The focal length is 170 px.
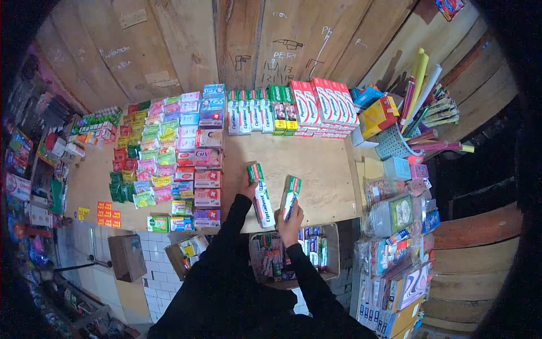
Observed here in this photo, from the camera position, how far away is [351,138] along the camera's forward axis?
774 millimetres

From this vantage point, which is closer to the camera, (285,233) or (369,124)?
(285,233)

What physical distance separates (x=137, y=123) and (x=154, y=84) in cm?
20.1

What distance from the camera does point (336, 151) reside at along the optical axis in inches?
29.47

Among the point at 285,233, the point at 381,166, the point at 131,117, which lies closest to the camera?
the point at 285,233

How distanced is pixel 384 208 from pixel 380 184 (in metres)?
0.150

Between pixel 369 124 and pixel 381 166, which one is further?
pixel 381 166

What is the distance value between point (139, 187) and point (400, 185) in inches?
48.78

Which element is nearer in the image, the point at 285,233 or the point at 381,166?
the point at 285,233

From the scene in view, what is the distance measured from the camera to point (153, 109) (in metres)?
0.647

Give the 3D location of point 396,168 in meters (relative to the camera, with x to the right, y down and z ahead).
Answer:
(0.651, -0.004, 0.668)

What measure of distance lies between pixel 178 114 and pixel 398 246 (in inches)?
46.47

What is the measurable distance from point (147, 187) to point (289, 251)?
1.905 feet

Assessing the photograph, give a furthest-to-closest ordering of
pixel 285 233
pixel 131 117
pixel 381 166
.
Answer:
pixel 381 166
pixel 131 117
pixel 285 233

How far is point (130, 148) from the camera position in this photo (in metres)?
0.590

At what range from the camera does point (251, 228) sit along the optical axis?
608mm

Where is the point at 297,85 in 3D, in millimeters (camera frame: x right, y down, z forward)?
(148, -369, 696)

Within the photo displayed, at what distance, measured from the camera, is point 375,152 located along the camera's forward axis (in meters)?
0.784

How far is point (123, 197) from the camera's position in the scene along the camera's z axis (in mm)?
539

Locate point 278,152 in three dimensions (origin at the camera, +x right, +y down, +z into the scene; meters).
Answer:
(0.060, -0.070, 0.707)

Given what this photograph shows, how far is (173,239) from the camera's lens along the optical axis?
1225 mm

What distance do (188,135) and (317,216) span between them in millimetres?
613

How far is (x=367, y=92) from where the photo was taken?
2.115 feet
